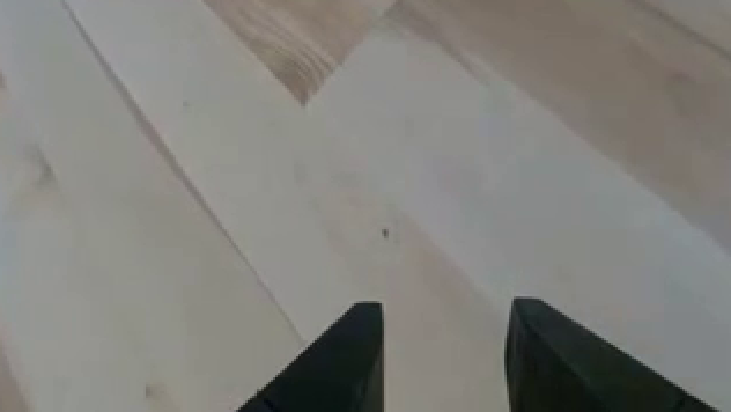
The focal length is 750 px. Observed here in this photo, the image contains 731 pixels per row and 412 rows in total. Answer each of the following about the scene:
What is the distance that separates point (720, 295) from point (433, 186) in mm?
74

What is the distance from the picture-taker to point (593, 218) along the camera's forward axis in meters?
0.17

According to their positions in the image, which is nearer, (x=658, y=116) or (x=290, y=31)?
(x=658, y=116)

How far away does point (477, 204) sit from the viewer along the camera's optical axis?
0.19 meters

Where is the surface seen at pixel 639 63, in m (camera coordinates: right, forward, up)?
(0.065, 0.176, 0.034)

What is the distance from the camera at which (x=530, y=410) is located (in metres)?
0.09

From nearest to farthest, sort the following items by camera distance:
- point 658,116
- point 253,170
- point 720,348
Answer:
point 720,348, point 658,116, point 253,170

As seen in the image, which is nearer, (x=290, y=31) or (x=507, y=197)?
(x=507, y=197)

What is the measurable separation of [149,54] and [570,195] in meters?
0.17

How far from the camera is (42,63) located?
31.5 centimetres

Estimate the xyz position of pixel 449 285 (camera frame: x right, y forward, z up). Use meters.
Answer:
(0.021, 0.183, -0.019)

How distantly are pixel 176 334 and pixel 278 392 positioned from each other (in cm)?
15.8

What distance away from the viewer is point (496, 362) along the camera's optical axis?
170 millimetres

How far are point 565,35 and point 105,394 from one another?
0.17 meters

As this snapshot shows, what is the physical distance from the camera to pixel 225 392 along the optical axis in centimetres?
20.9

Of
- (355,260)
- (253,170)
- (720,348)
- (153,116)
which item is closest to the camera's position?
(720,348)

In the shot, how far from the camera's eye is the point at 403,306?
0.617 ft

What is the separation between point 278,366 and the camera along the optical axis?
20.2 centimetres

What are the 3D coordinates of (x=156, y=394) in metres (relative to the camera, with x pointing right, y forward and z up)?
(-0.061, 0.222, -0.055)

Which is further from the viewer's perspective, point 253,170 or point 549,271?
point 253,170

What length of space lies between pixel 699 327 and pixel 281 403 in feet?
0.36

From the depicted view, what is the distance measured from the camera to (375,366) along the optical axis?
8.8 centimetres

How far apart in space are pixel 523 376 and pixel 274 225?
134mm
